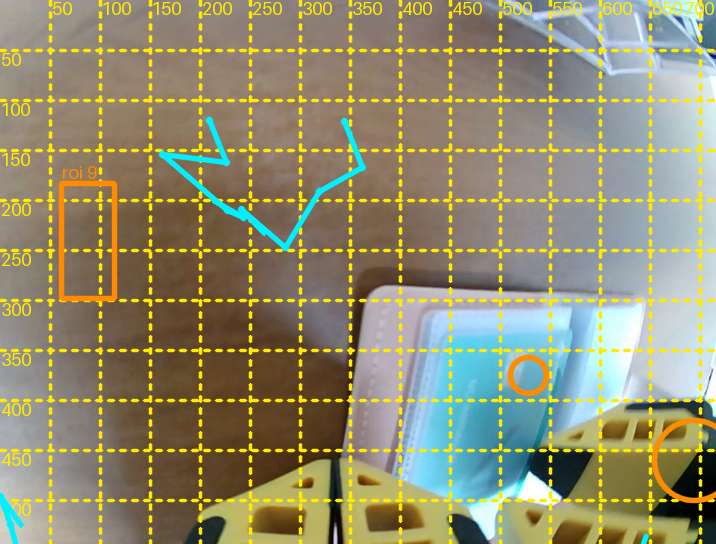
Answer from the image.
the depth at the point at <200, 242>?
7.0cm

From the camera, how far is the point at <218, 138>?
6.8cm

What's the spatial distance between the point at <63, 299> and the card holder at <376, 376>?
7.2cm

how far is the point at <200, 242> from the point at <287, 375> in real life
3.4cm

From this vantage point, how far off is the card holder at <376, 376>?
8.6cm

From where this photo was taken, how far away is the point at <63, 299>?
6.1cm

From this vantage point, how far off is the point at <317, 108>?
7.4cm

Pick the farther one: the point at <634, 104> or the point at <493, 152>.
the point at <634, 104>

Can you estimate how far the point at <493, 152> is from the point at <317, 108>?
4.9cm

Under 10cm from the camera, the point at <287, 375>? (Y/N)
Y

